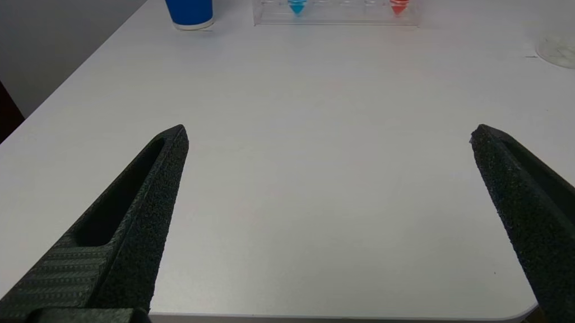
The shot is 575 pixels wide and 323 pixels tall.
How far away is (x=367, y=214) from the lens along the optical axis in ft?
0.873

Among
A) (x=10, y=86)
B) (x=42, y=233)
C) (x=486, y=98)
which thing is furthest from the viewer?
(x=10, y=86)

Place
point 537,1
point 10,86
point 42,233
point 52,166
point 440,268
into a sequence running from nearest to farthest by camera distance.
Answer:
point 440,268 < point 42,233 < point 52,166 < point 537,1 < point 10,86

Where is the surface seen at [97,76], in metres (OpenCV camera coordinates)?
(-0.221, -0.099, 0.425)

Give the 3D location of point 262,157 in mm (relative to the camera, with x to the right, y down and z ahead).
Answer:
(-22, -4, 315)

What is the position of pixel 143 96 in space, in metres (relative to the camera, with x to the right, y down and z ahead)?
(-0.155, -0.071, 0.391)

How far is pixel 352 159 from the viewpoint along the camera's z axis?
0.308m

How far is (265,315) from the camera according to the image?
216 mm

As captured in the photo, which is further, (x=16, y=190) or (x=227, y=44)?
(x=227, y=44)

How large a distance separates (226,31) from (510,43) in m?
0.392

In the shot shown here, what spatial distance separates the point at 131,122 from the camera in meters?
0.358

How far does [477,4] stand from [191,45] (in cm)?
46.4

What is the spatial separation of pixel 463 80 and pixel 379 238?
0.247 m

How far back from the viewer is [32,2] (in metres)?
0.739

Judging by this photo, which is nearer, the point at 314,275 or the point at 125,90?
the point at 314,275

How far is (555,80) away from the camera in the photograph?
39.2 centimetres

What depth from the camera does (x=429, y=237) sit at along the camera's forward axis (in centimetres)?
25.0

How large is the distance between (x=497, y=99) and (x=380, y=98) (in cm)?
12.5

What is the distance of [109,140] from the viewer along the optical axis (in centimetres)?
33.9

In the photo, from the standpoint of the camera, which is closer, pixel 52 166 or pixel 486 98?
pixel 52 166

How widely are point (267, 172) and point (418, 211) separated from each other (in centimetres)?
12.2

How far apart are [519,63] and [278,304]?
0.410 m

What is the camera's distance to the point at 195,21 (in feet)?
1.660
